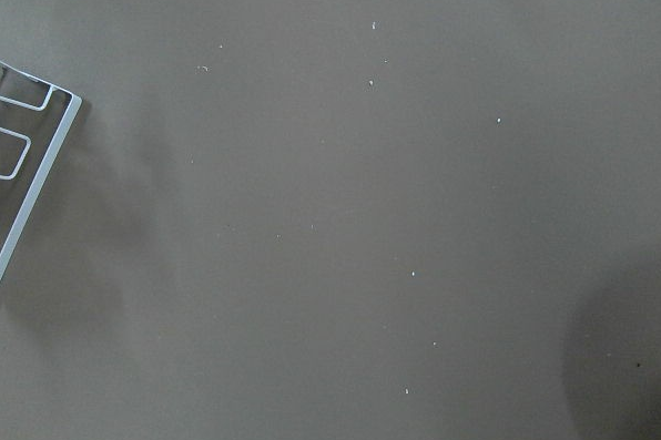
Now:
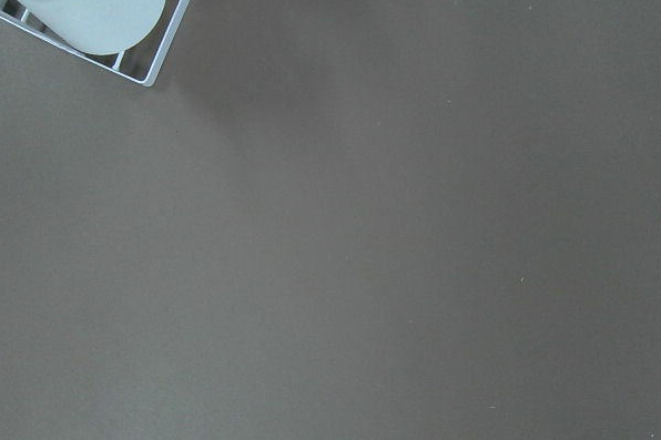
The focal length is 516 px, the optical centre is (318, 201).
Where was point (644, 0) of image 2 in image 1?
[373, 225]
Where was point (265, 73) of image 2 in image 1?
[71, 298]
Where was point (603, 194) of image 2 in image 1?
[348, 396]
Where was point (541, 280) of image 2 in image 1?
out of view
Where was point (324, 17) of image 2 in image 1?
[116, 251]
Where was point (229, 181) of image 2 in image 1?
[41, 388]
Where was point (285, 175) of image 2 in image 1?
[84, 383]
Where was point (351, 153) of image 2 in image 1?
[136, 363]
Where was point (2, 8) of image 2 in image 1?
out of view
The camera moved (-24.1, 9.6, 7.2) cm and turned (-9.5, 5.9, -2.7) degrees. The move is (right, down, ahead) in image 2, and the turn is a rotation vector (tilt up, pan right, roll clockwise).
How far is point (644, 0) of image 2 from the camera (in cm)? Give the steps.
Same point in image 1: (373, 225)
Lens distortion: small
With the camera's turn undone = (373, 225) rotated by (9.5, -5.9, 2.7) degrees = (321, 141)
Shift in x = 321 − 644 = -323 px
Pixels from centre = 321 − 318 = 3 px
Depth = (focal length × move right − pixels from centre × move ahead) / shift = (516 × (-24.1) − 3 × 7.2) / (-323) = (-12435.6 − 21.6) / (-323) = -12457.2 / (-323) = 38.6 cm
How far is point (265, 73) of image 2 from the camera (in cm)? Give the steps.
Same point in image 1: (71, 298)
Lens distortion: small
With the camera's turn undone = (71, 298) rotated by (9.5, -5.9, 2.7) degrees = (4, 201)
Shift in x = 4 − 265 = -261 px
Pixels from centre = 4 − 318 = -314 px
Depth = (focal length × move right − pixels from centre × move ahead) / shift = (516 × (-24.1) − (-314) × 7.2) / (-261) = (-12435.6 − (-2260.8)) / (-261) = -10174.8 / (-261) = 39.0 cm
